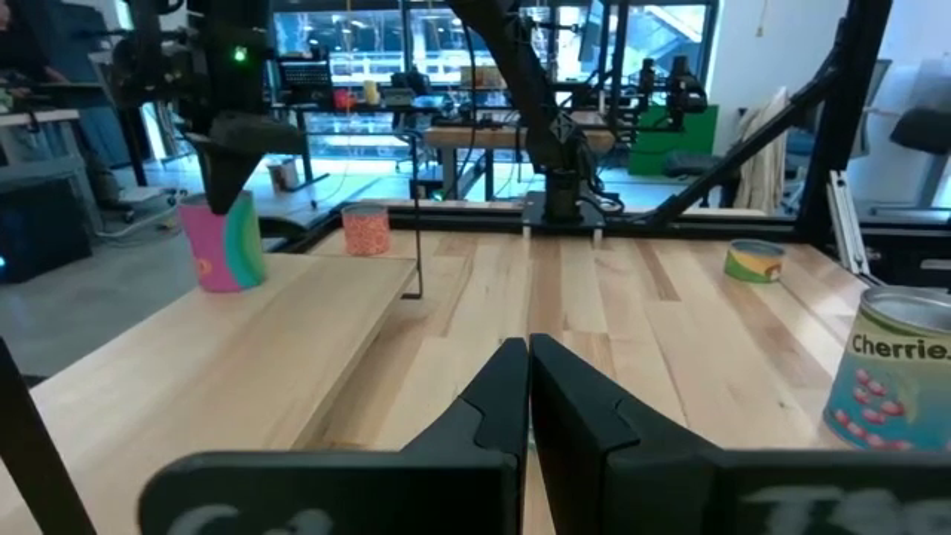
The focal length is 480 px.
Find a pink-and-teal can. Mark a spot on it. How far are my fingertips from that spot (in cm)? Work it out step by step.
Where the fingertips would meet: pixel (524, 357), depth ≈ 11.0 cm
Pink-and-teal can: pixel (223, 245), depth ≈ 43.5 cm
Forward = object depth − fingertip depth = 43.5 − 11.0 = 32.5 cm
Right of the fingertips ≈ -24.3 cm
Down from the fingertips ≈ -4.3 cm
Distance = √(forward² + right² + down²) = √(32.5² + (-24.3)² + (-4.3)²) = 40.8 cm
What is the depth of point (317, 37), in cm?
369.3
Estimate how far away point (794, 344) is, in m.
0.451
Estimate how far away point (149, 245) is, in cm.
283.5
